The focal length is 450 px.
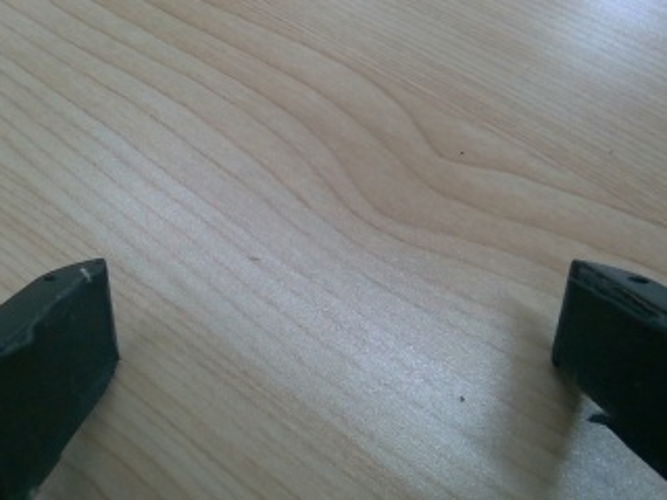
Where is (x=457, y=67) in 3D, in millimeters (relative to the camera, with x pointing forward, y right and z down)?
(140, 37, -55)

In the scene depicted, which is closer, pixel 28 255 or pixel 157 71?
pixel 28 255

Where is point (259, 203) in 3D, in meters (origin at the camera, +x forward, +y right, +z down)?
(0.114, -0.019, -0.012)

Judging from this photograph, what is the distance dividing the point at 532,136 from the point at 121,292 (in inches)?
4.54

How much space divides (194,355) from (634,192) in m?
0.12

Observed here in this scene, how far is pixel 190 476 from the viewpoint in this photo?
86mm

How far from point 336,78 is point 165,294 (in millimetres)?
81

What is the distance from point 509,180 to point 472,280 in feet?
0.10

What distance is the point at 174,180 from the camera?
115 millimetres

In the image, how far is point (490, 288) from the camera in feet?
0.36

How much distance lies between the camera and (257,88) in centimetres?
13.1

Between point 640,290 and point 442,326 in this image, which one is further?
point 442,326

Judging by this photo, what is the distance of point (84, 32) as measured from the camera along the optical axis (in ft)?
0.45

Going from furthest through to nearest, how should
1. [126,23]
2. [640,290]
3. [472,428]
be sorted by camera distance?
[126,23], [472,428], [640,290]

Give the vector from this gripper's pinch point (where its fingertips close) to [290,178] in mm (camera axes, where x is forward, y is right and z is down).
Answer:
(5, -10, -25)

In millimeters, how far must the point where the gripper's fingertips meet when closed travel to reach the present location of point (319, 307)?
12

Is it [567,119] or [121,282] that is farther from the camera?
[567,119]

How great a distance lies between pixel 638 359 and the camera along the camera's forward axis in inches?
2.80

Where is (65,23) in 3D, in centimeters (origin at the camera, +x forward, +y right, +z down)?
(13.9, -8.7, -7.4)

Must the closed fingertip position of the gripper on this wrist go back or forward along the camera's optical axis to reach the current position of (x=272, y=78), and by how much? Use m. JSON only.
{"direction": "forward", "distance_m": 0.021}

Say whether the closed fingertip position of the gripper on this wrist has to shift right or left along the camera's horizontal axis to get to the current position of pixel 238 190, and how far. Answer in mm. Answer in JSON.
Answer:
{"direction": "left", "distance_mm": 23}

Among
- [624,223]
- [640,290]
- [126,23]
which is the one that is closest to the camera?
[640,290]

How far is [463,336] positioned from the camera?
10.3 cm

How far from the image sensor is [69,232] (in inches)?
4.20

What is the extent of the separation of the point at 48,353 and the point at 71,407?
1.1cm

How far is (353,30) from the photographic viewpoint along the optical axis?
0.14m

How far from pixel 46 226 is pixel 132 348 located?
41 millimetres
